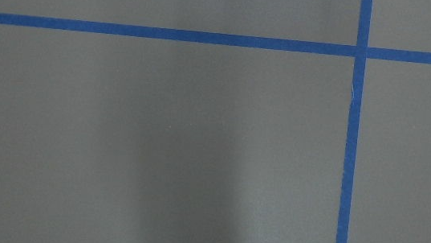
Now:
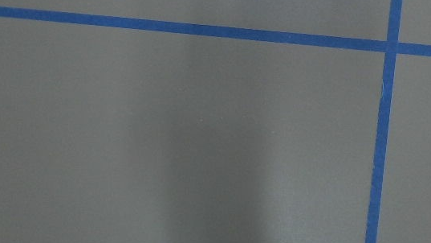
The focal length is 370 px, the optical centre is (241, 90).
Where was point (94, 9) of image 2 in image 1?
[58, 12]
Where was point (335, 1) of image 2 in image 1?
[306, 5]
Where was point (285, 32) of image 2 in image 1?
[255, 37]
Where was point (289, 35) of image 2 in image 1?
[259, 40]
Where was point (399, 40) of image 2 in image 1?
[368, 45]
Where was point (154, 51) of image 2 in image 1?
[121, 55]
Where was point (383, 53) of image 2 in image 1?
[353, 58]
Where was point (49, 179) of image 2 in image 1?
[12, 188]
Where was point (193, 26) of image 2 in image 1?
[162, 31]
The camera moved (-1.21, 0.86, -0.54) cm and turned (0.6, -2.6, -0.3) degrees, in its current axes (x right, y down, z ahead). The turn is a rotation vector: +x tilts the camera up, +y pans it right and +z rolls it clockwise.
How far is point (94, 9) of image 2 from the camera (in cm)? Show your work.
Same point in image 1: (58, 12)
Lens distortion: small
Without the rotation = (58, 12) rotated by (-0.6, 2.6, 0.3) degrees = (79, 17)
Disparity in x = 79 - 94 = -15 px
Pixels from centre = 79 - 241 = -162 px
Depth = (focal length × move right - pixels from centre × move ahead) / disparity = (370 × (-1.21) - (-162) × (-0.54)) / (-15) = (-447.7 - 87.48) / (-15) = -535.18 / (-15) = 35.7 cm
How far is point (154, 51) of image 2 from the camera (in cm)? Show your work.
Same point in image 1: (121, 55)
Lens distortion: small
Without the rotation = (121, 55) rotated by (-0.6, 2.6, 0.3) degrees = (140, 59)
Disparity in x = 140 - 154 = -14 px
Pixels from centre = 140 - 241 = -101 px
Depth = (focal length × move right - pixels from centre × move ahead) / disparity = (370 × (-1.21) - (-101) × (-0.54)) / (-14) = (-447.7 - 54.54) / (-14) = -502.24 / (-14) = 35.9 cm
